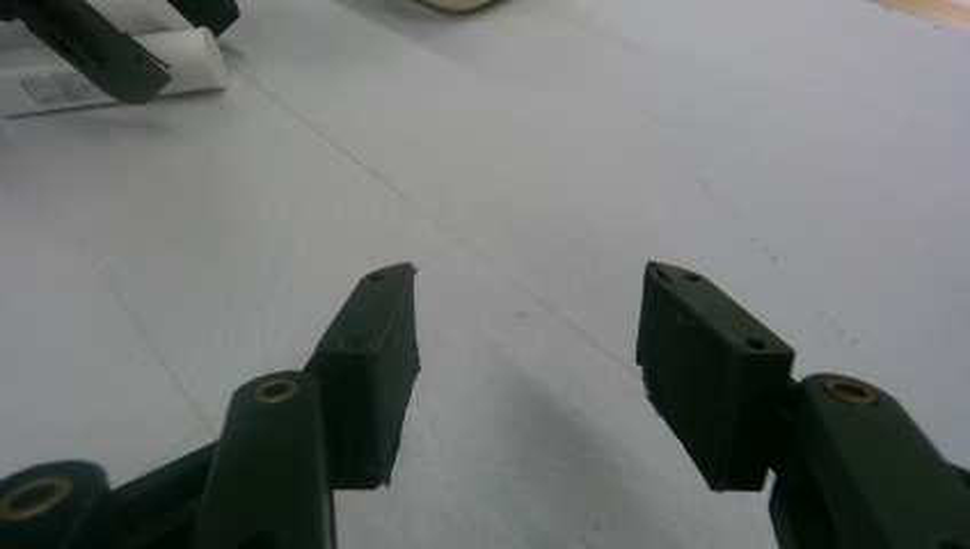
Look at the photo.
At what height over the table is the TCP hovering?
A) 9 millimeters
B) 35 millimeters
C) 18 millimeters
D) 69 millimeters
B
